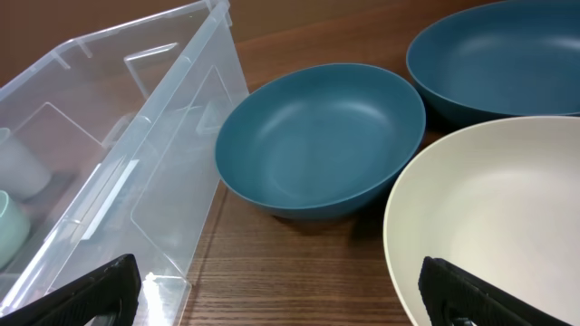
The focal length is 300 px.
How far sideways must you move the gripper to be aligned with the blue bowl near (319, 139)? About 0.035 m right, I think.
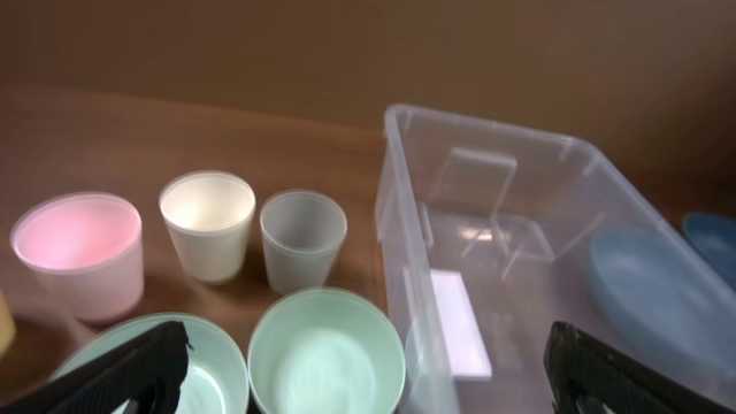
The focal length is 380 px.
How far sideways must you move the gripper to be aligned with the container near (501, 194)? About 0.178 m right, I think.
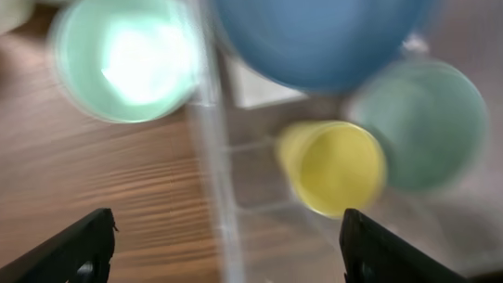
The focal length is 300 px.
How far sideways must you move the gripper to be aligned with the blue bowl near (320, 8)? About 0.095 m right, I think.
